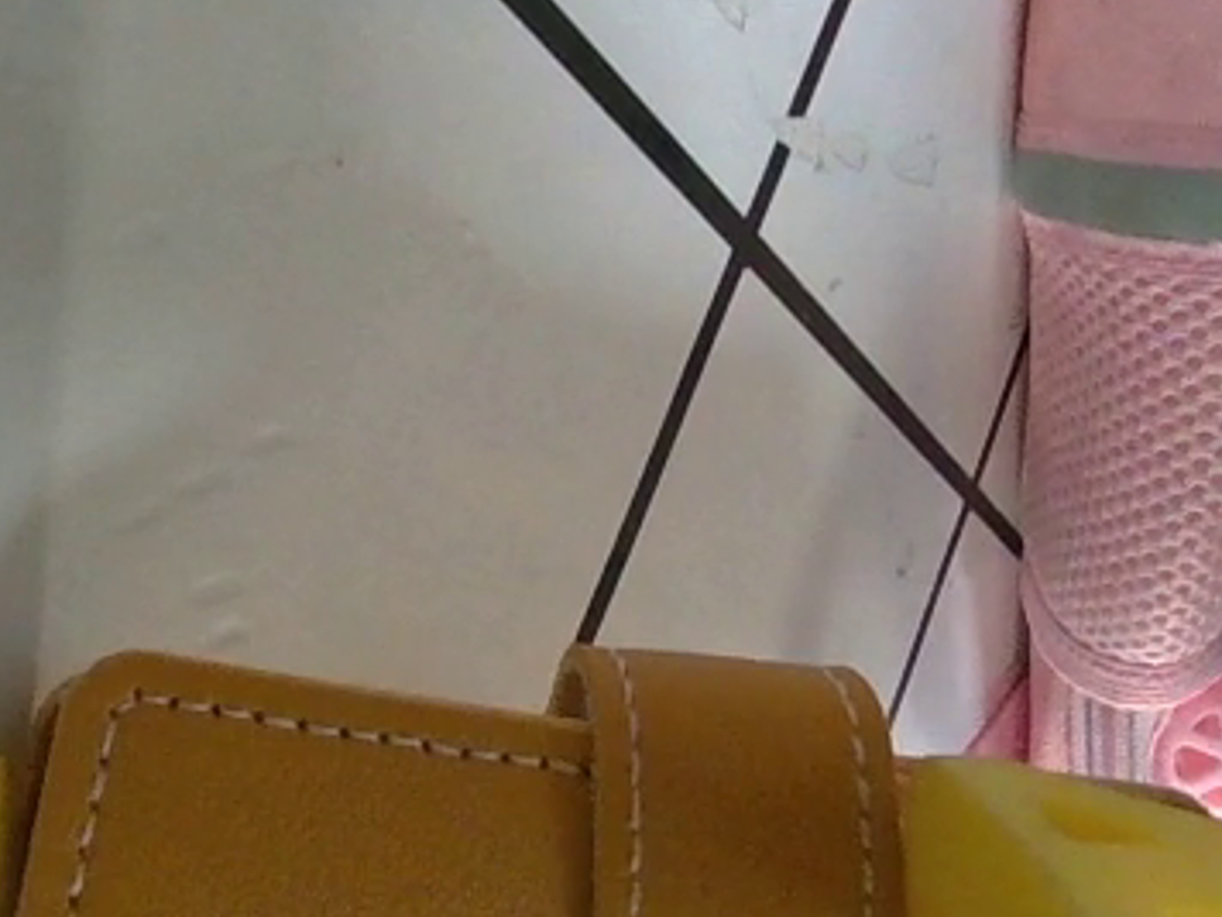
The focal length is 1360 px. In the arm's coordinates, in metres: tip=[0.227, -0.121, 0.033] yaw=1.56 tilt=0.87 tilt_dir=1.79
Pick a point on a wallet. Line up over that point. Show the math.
Wallet: at (441, 904)
Spot straight below the gripper: (453, 822)
Offset right in the picture ≈ -0.005 m
Offset up in the picture ≈ -0.001 m
Picture right, in the arm's axes = (cos(yaw), sin(yaw)) = (cos(1.56), sin(1.56)) = (0.011, 1.000)
Picture up, in the arm's axes = (-sin(yaw), cos(yaw)) = (-1.000, 0.011)
Move = offset right × picture right + offset up × picture up = -0.005 × (0.011, 1.000) + (-0.001) × (-1.000, 0.011) = (0.001, -0.005) m
Target = tip + move = (0.227, -0.121) + (0.001, -0.005) = (0.228, -0.126) m
Length of the move = √(0.001² + (-0.005)²) = 0.005 m
Lined up already (within 0.02 m)? 0.005 < 0.02, so yes
